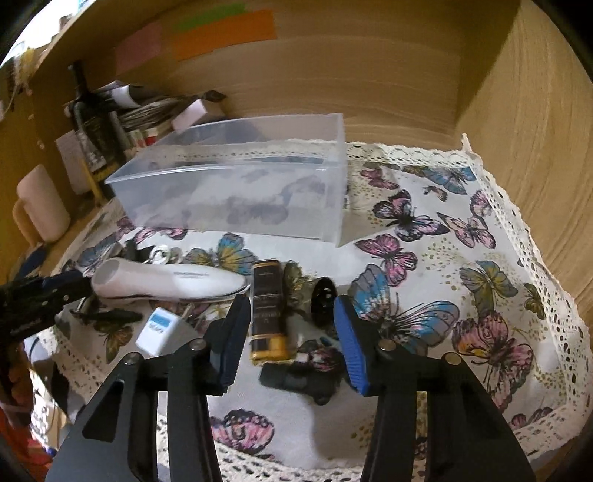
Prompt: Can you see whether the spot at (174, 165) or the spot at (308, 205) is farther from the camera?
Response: The spot at (174, 165).

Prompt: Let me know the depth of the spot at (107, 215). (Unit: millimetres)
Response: Around 280 millimetres.

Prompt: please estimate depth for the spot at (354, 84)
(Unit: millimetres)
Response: Around 301 millimetres.

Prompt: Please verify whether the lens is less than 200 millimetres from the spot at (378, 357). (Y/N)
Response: Y.

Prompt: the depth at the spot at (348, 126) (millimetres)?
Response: Around 359 millimetres.

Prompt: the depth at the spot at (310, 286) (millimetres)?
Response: Around 168 millimetres.

